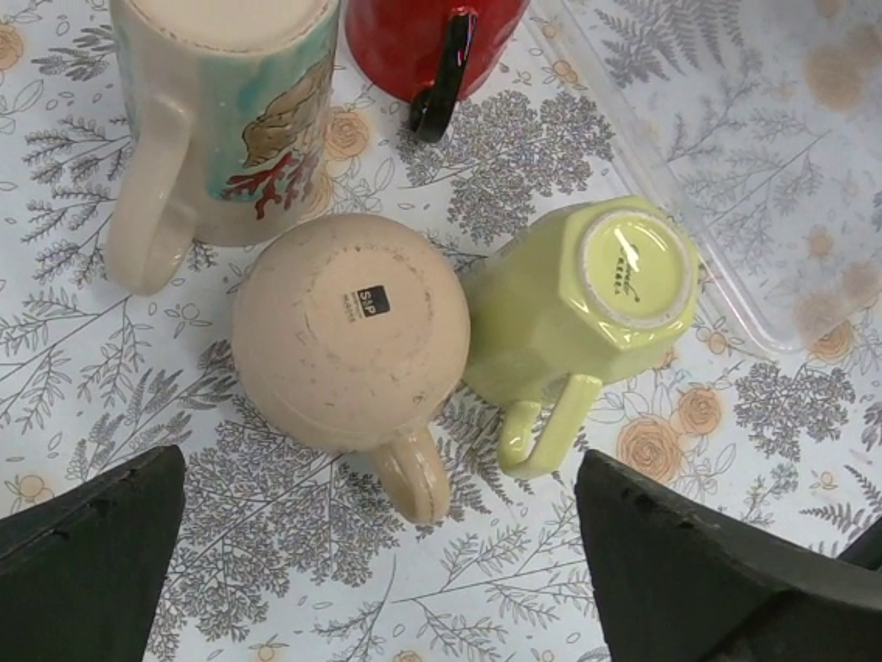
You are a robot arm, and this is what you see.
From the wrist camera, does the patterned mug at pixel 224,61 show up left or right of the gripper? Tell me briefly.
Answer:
My answer: left.
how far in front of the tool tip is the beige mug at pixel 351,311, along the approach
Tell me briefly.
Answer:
Roughly 9.7 cm ahead of the tips.
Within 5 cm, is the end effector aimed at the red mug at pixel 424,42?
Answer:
Yes.
